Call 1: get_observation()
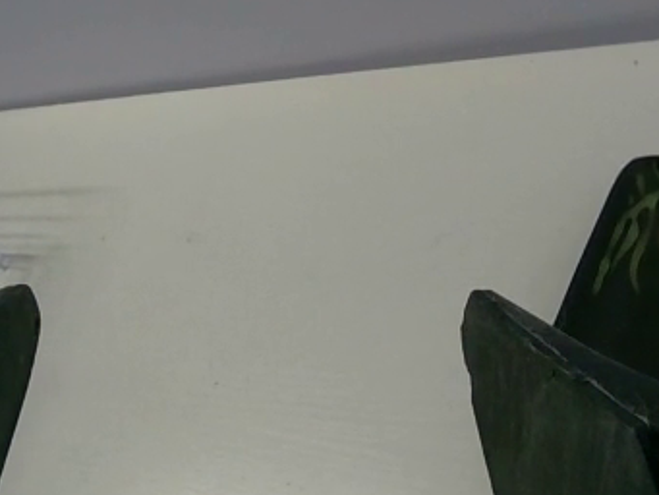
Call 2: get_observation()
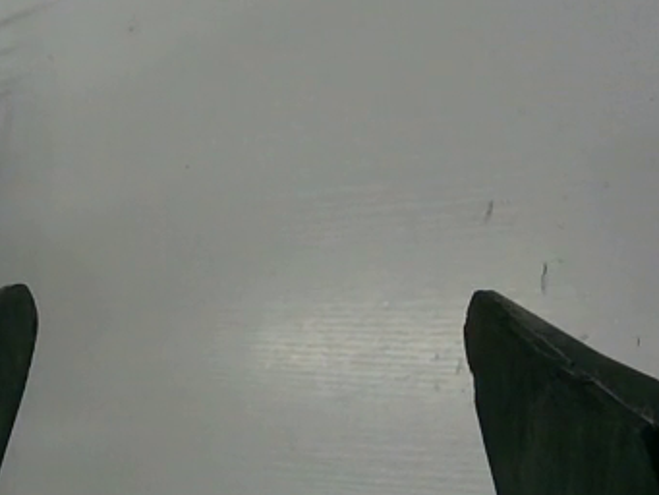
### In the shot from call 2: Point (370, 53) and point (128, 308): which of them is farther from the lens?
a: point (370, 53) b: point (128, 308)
b

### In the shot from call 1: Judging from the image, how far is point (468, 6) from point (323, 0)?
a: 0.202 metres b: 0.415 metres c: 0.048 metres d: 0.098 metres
d

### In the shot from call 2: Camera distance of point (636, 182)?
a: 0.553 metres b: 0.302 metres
b

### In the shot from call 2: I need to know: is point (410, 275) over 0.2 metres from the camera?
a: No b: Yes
b

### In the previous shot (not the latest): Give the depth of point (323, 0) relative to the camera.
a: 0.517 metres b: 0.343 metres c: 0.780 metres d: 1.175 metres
a

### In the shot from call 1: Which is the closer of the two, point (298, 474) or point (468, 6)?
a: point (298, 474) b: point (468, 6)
a

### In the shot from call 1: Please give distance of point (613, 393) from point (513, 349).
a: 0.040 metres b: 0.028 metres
b

